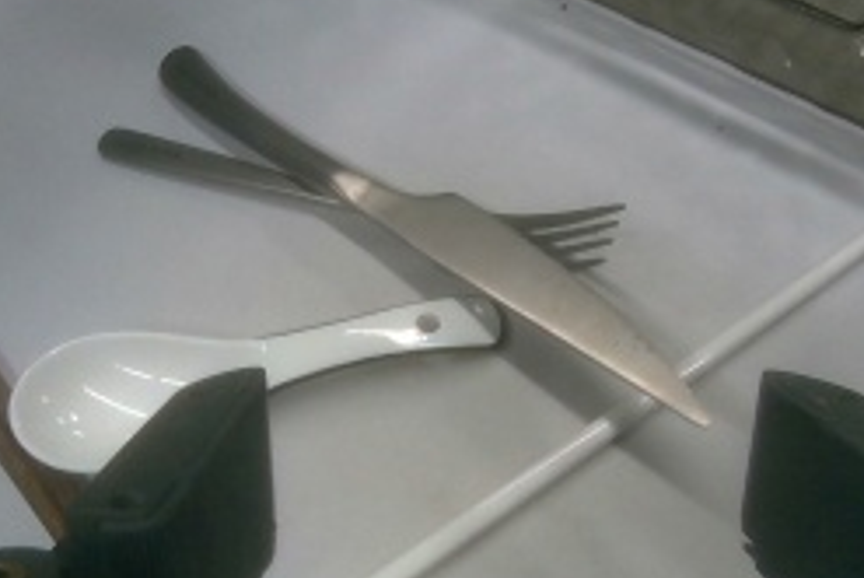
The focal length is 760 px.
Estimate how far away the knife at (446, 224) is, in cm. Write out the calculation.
Actual size ≈ 1.8 cm
Endpoints: (428, 254), (461, 201)
Size in the image = √((461 − 428)² + (254 − 201)²) = 62 px
Distance from the camera = focal length × actual size ÷ size in the image = 760 × 1.8 ÷ 62 = 22.1 cm
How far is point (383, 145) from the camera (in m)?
0.247
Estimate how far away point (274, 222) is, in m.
0.243
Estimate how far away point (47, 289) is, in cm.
25.0
